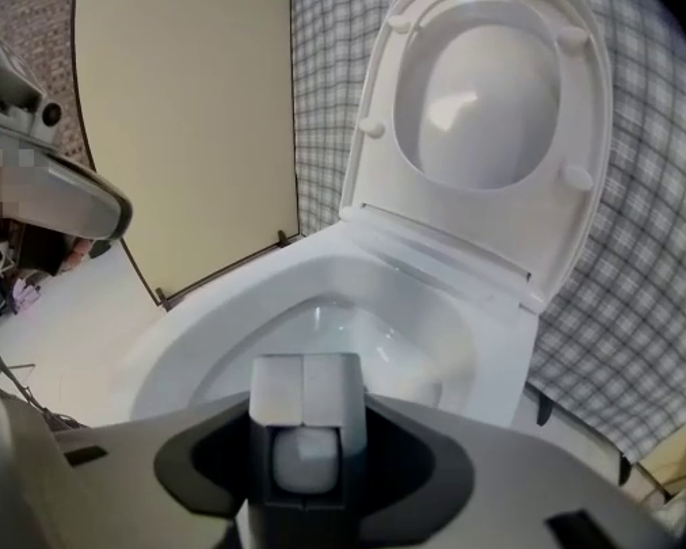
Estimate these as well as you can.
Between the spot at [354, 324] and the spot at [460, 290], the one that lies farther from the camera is the spot at [354, 324].
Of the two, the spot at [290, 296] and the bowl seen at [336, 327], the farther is the bowl seen at [336, 327].
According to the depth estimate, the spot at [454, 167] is 30.3 centimeters from the camera.
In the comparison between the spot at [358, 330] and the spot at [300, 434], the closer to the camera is the spot at [300, 434].
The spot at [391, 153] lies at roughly 31.8 centimeters from the camera.
